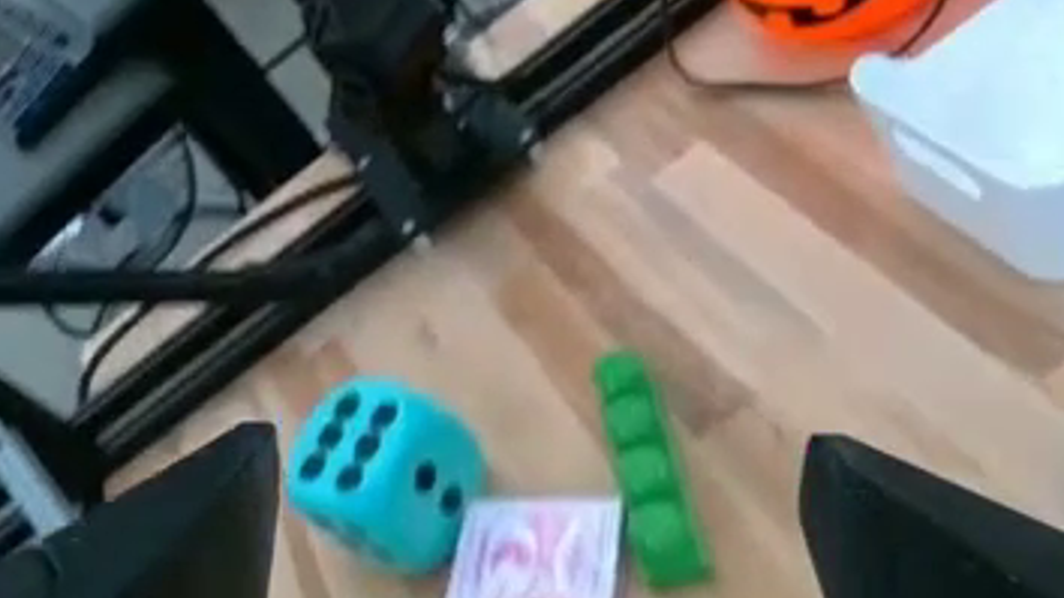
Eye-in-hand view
### Once the picture is given a quarter turn to the right, is the teal die near 386,464 positioned lower or higher than the lime eight-stud brick near 662,521?
higher

### If the image were flipped left-to-right, on which side of the teal die near 386,464 would the lime eight-stud brick near 662,521 be, right or left?
left

